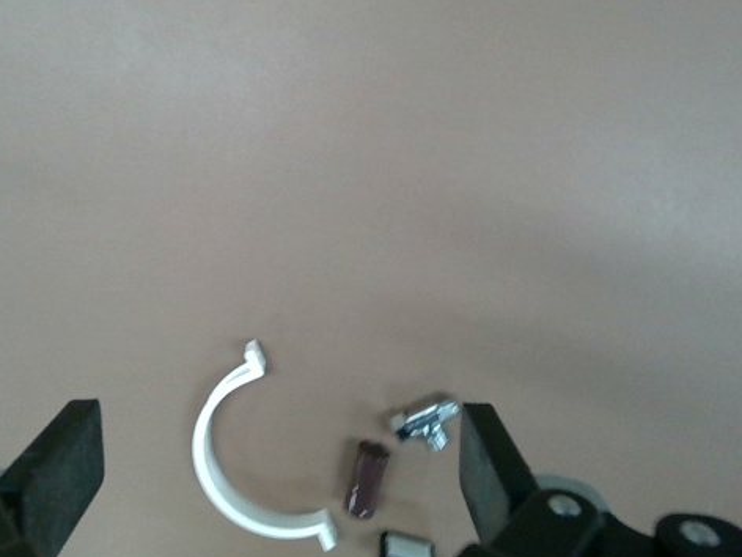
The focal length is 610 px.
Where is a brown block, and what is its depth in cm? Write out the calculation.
Pixel: (365, 479)
Edge pixels: (356, 518), (376, 442)
Size in pixels = √((376 - 356)² + (518 - 442)²) = 79 px
Actual size ≈ 6.8 cm
Distance from the camera = focal length · actual size / size in pixels = 610 · 6.8 / 79 = 52.5 cm
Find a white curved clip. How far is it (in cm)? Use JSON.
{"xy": [205, 458], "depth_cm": 55.0}
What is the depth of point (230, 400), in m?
0.56
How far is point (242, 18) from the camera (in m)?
0.52
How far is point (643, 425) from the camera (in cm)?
53.8
